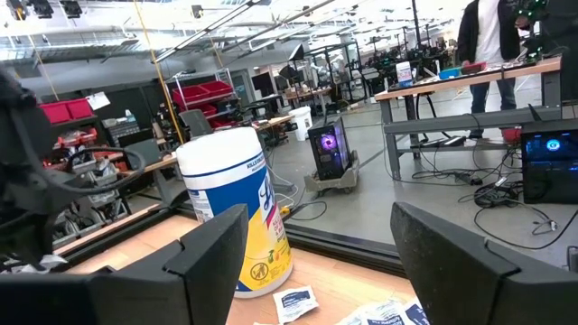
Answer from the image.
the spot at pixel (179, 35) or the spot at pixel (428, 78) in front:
The spot at pixel (428, 78)
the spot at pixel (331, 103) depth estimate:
4.9 m
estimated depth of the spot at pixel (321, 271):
0.4 m
